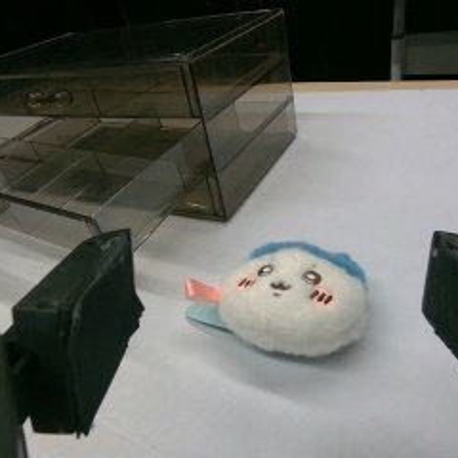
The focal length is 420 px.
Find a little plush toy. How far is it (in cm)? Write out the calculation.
Position in the image: (291, 300)
Opposite edges: (189, 299), (365, 299)
Apparent size = 365 − 189 = 176 px
True size ≈ 7.5 cm
Distance from the camera = focal length × true size ÷ apparent size = 420 × 7.5 ÷ 176 = 17.9 cm
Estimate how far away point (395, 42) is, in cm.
149.6
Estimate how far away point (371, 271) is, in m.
0.213
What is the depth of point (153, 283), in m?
0.235
